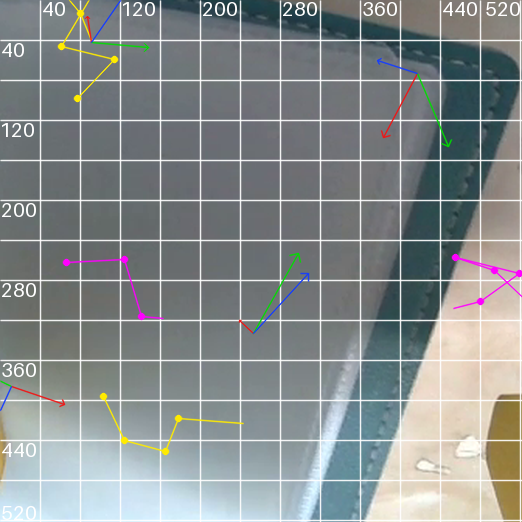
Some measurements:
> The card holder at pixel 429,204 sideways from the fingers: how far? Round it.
My estimate is 3 centimeters right.
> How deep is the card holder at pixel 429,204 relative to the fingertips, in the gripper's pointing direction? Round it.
2 centimeters ahead.
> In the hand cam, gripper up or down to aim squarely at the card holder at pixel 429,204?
Up, in its own frame.
